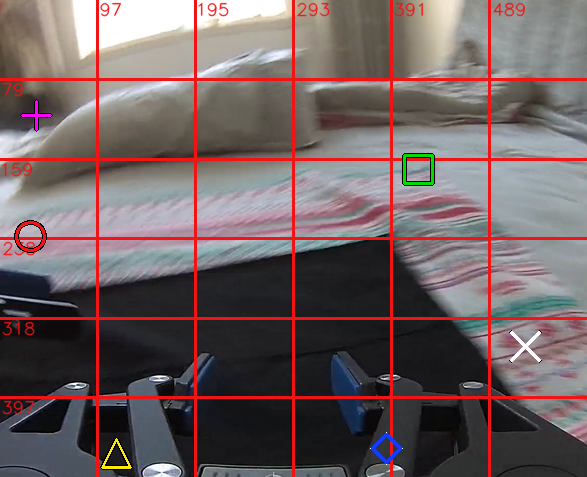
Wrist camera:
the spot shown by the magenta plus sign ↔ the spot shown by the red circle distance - 205.3cm.
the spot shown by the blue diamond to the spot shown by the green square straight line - 45.1cm.
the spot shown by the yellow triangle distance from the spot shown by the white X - 21.8cm.
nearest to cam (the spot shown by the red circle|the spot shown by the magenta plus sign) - The spot shown by the red circle.
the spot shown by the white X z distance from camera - 18.2cm.
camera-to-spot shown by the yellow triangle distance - 13.0cm.
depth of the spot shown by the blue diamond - 6.1cm.
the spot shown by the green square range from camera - 46.9cm.
